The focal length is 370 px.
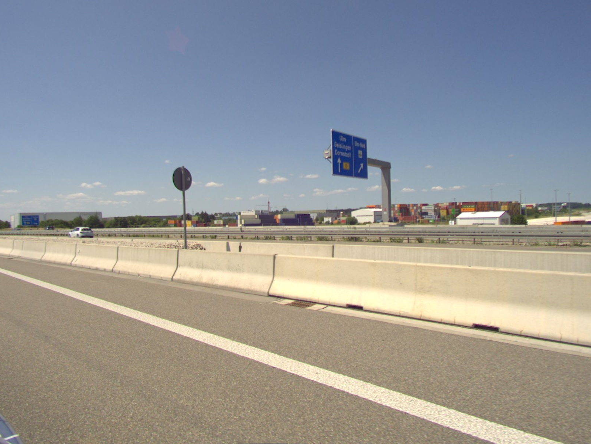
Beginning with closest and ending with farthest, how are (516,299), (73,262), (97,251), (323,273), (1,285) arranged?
(516,299) → (323,273) → (1,285) → (97,251) → (73,262)

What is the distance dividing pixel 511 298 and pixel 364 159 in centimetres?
3263

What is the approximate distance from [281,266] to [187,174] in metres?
5.79

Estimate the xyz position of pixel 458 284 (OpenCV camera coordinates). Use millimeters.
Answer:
(2362, 882, 5522)

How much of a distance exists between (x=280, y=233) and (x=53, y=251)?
1843 cm

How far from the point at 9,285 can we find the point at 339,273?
29.8 feet

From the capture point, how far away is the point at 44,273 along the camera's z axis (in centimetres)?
1183

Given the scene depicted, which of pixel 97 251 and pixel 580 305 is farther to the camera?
pixel 97 251

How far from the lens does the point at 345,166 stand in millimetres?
33958

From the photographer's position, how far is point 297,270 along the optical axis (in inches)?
287

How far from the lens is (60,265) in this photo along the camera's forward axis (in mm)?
14394

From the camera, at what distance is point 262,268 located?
7.87 metres

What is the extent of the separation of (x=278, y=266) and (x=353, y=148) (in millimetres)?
29220

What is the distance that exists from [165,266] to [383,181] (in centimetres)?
3424

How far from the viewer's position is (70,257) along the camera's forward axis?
14.3 metres

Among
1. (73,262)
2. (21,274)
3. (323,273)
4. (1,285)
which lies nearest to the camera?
(323,273)

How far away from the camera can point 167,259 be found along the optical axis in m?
10.1

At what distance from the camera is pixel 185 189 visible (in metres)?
11.7

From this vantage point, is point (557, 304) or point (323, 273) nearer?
point (557, 304)

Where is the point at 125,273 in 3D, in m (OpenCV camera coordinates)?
(-5.29, 1.57, 11.20)

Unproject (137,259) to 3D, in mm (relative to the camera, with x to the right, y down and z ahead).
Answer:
(-4909, 1127, 11161)

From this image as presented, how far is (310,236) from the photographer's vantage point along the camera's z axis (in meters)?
29.6

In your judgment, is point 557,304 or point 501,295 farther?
point 501,295
